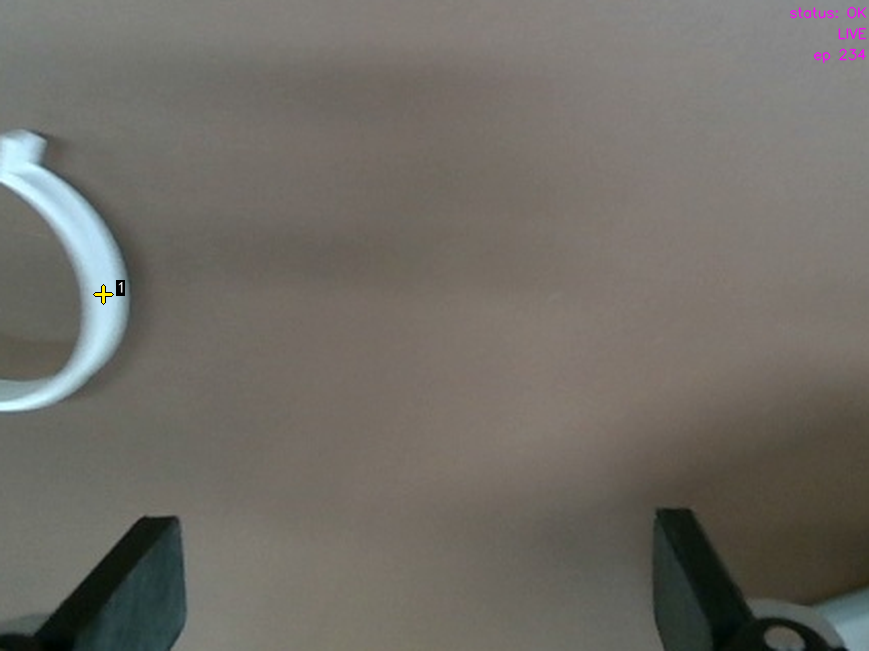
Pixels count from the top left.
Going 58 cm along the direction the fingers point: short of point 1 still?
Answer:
no
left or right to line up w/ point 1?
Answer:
left
